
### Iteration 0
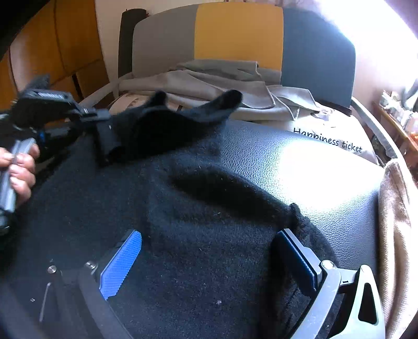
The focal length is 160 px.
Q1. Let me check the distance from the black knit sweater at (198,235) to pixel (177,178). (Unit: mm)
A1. 54 mm

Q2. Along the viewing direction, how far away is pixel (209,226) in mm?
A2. 115 mm

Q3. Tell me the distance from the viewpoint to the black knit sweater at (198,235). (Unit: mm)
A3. 111 mm

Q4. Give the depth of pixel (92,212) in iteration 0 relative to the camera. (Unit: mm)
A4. 123 mm


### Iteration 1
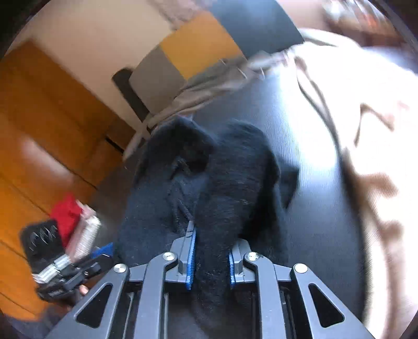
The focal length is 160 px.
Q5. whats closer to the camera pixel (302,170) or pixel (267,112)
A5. Pixel (302,170)

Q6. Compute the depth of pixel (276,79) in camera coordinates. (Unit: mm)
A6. 301 mm

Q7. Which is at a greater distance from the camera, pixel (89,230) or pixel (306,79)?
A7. Pixel (89,230)

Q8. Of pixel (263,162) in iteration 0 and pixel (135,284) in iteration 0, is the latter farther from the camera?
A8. Nope

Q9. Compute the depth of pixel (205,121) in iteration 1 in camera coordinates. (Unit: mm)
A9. 377 mm

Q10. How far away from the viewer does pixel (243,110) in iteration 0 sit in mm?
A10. 409 mm

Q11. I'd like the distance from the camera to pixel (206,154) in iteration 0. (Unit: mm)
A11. 161 mm

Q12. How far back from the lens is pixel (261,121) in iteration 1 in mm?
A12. 254 mm

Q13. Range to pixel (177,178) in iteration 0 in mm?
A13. 140 mm

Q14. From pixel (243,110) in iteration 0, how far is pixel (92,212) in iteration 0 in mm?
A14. 421 mm

